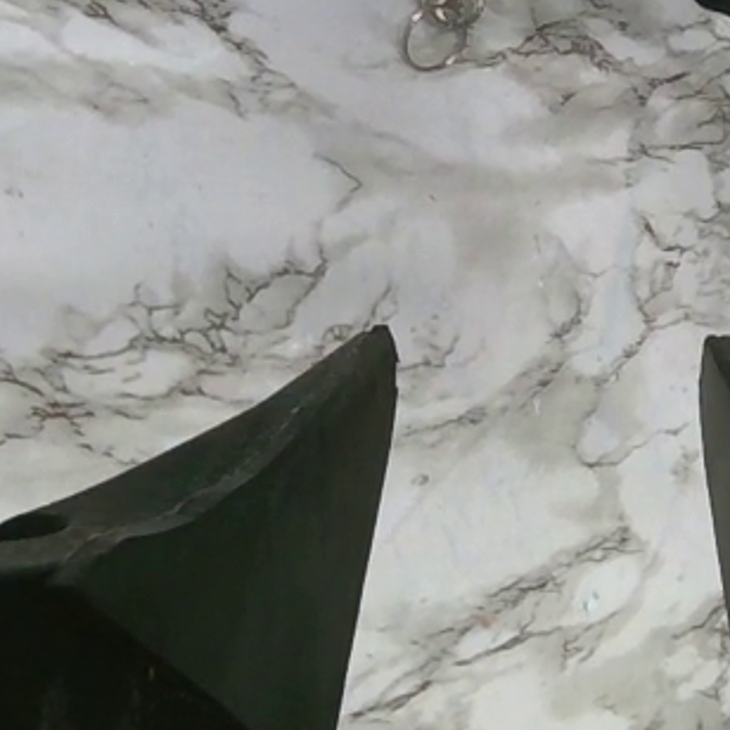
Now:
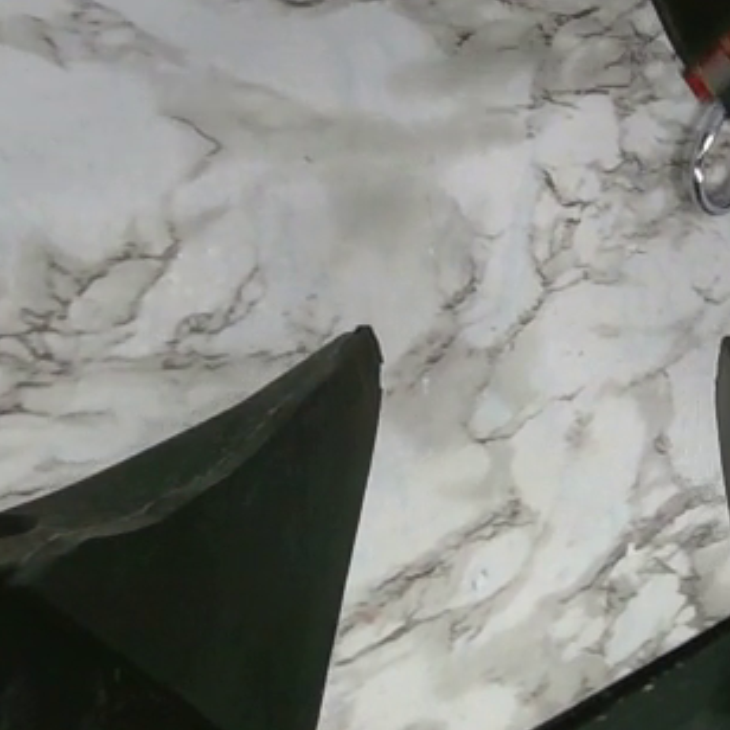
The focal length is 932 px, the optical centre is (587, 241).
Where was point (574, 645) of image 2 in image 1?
[688, 685]
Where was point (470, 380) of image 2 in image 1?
[578, 405]
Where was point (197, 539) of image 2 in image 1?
on the gripper
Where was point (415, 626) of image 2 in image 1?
[529, 639]
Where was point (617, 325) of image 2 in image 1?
hidden
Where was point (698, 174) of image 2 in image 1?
out of view
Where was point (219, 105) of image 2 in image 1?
[360, 151]
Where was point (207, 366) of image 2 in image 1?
hidden
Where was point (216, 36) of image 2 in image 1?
[359, 95]
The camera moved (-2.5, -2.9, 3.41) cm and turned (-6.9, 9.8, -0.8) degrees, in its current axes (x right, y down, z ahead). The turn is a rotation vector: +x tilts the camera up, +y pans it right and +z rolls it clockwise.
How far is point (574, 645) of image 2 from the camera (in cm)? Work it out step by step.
In image 1: (688, 685)
Lens distortion: small
Without the rotation = (688, 685) rotated by (6.9, -9.8, 0.8) degrees = (522, 553)
Shift in y = 553 - 645 = -92 px
Pixels from centre = 553 - 241 = 312 px
Depth = (focal length * move down - pixels from centre * move ahead) / shift = (932 * (-2.9) - 312 * 3.41) / (-92) = (-2702.8 - 1063.92) / (-92) = -3766.72 / (-92) = 40.9 cm
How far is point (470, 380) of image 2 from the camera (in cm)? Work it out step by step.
In image 1: (578, 405)
Lens distortion: small
Without the rotation = (578, 405) rotated by (6.9, -9.8, 0.8) degrees = (416, 291)
Shift in y = 291 - 380 = -89 px
Pixels from centre = 291 - 241 = 50 px
Depth = (focal length * move down - pixels from centre * move ahead) / shift = (932 * (-2.9) - 50 * 3.41) / (-89) = (-2702.8 - 170.5) / (-89) = -2873.3 / (-89) = 32.3 cm
